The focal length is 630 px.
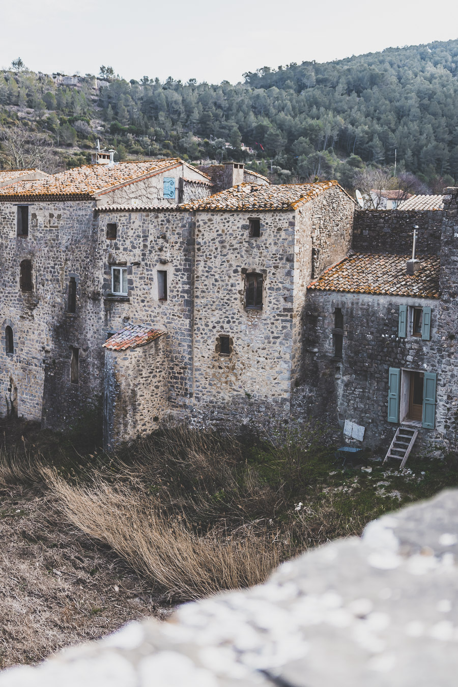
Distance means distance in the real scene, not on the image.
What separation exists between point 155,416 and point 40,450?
4.63 metres

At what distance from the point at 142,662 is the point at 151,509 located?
1320 centimetres

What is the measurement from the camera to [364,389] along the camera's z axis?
685 inches

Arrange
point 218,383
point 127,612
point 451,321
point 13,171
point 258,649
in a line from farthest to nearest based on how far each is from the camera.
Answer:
point 13,171, point 218,383, point 451,321, point 127,612, point 258,649

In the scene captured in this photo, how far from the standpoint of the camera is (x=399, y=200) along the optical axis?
4325cm

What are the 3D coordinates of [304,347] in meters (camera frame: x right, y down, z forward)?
(2.21, 0.11, 18.45)

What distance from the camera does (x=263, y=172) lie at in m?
51.7

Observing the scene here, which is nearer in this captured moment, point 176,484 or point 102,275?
point 176,484

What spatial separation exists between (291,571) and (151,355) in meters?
17.0

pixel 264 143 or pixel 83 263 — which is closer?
pixel 83 263

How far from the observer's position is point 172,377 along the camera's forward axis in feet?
65.1

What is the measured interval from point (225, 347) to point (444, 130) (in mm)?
51437

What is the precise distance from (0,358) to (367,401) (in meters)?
14.6

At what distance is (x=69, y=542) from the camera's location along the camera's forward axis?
1520 cm

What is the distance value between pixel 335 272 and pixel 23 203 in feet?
37.4

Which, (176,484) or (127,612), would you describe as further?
(176,484)

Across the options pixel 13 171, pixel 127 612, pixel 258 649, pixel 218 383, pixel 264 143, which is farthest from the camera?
pixel 264 143

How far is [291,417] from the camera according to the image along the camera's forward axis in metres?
18.1

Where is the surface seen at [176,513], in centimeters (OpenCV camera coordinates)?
(-127, 415, 1539)

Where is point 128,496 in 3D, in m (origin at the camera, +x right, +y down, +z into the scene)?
(-2.55, 3.90, 16.02)

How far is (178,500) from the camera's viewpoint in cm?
1596

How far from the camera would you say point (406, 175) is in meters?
56.3

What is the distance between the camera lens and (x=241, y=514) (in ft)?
49.8
